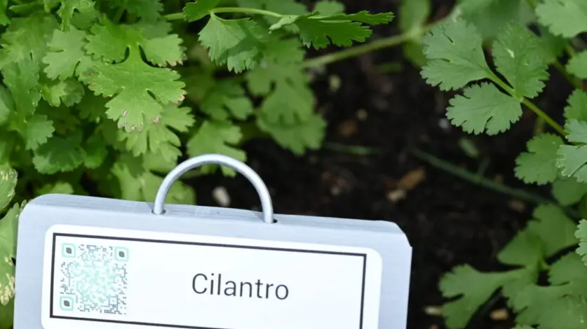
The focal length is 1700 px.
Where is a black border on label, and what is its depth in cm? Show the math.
Position in the image: (210, 246)
Edges: (51, 278), (364, 294)
Span in the image = sqrt((364 - 51)^2 + (294 - 278)^2) = 313 px
Real span ≈ 6.6 cm
Depth = focal length * real span / span in the image = 1700 * 6.6 / 313 = 35.8 cm
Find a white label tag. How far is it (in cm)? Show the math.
Position in the image: (210, 292)
Edges: (43, 279), (377, 306)
Span in the image = sqrt((377 - 43)^2 + (306 - 279)^2) = 335 px
Real span ≈ 7.0 cm
Depth = focal length * real span / span in the image = 1700 * 7.0 / 335 = 35.5 cm
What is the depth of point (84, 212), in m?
0.36
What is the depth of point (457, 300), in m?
0.42
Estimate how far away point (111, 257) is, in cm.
35.5
